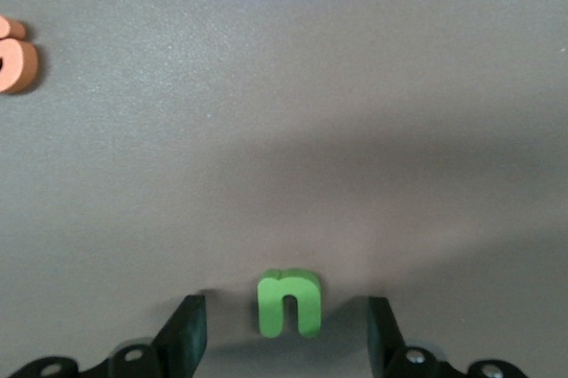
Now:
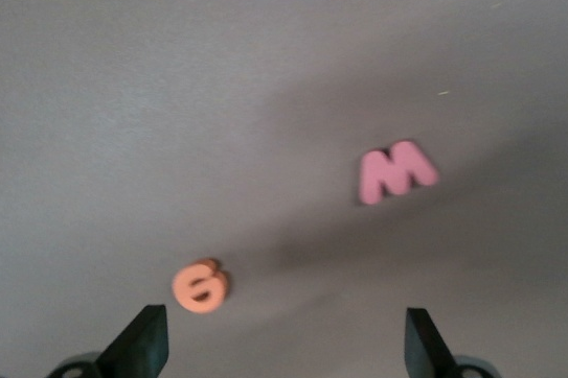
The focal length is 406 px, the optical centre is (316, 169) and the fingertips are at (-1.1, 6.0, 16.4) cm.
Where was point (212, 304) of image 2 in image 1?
[4, 80]
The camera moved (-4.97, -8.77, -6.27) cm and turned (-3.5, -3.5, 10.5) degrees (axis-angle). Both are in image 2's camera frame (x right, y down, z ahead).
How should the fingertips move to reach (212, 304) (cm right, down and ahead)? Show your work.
Same point in image 1: (4, 80)
Lens distortion: small
Corrected for the turn = (4, 80) rotated by (3.5, 3.5, -10.5) degrees = (26, 113)
Disparity in y = 113 - 304 = -191 px
Pixels from centre = 113 - 169 = -56 px
Depth = (focal length * move down - pixels from centre * move ahead) / disparity = (406 * (-8.77) - (-56) * (-6.27)) / (-191) = (-3560.62 - 351.12) / (-191) = -3911.74 / (-191) = 20.5 cm
Right of the camera = (x - centre x) * depth / focal length = (212 - 316) * 20.5 / 406 = -5.3 cm
Down from the camera = (y - centre y) * depth / focal length = (304 - 169) * 20.5 / 406 = 6.8 cm
From the fingertips = (right, down, depth) - fingertips = (-5.3, 6.8, 20.5) - (-1.1, 6.0, 16.4) = (-4.2, 0.8, 4.1) cm
Would closing now pinch that exact spot? no
